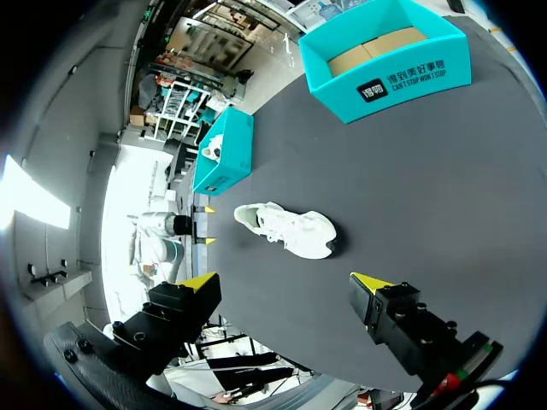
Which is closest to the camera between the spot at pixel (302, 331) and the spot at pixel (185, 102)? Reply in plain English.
I'd say the spot at pixel (302, 331).
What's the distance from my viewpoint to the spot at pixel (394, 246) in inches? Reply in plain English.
11.4 inches or so.
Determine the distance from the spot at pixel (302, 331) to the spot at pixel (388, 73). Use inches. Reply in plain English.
Around 25.0 inches, point to point.
